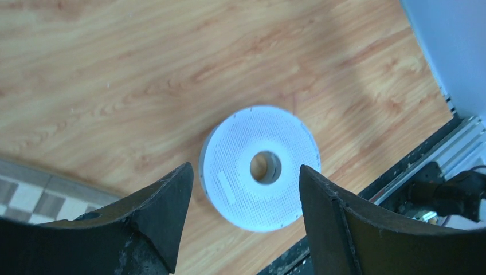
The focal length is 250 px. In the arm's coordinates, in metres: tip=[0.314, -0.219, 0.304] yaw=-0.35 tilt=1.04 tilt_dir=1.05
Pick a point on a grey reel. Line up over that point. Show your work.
Grey reel: pixel (283, 140)
Spot straight below the gripper: (202, 169)
Offset right in the image ≈ 0.131 m
Offset up in the image ≈ 0.049 m
Image right, in the arm's axes = (cos(yaw), sin(yaw)) = (cos(-0.35), sin(-0.35)) = (0.939, -0.343)
Image up, in the arm's axes = (-sin(yaw), cos(yaw)) = (0.343, 0.939)
Move = offset right × image right + offset up × image up = 0.131 × (0.939, -0.343) + 0.049 × (0.343, 0.939) = (0.140, 0.001) m
Goal = tip + move = (0.314, -0.219) + (0.140, 0.001) = (0.454, -0.218) m
Length of the move = √(0.140² + 0.001²) = 0.140 m
Lined up already (within 0.02 m)? 0.140 ≥ 0.02, so no
